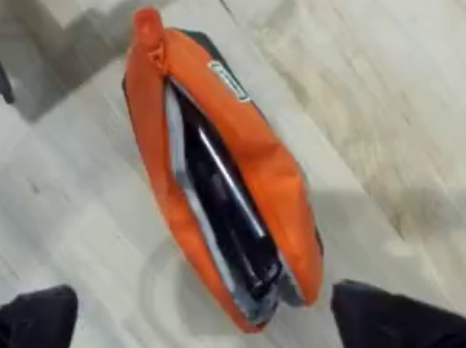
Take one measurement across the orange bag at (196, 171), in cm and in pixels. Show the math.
True span ≈ 9.8 cm
Edge pixels: (154, 194), (273, 132)
Span in the image = sqrt((273 - 154)^2 + (194 - 132)^2) = 134 px
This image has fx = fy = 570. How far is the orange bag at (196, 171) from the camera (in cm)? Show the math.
Distance from the camera = focal length * true span / span in the image = 570 * 9.8 / 134 = 41.7 cm
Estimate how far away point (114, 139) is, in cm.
45.9
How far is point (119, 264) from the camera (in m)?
0.475
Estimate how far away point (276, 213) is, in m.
0.373
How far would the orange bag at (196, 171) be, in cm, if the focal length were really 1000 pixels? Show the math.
Distance from the camera = focal length * true span / span in the image = 1000 * 9.8 / 134 = 73.1 cm
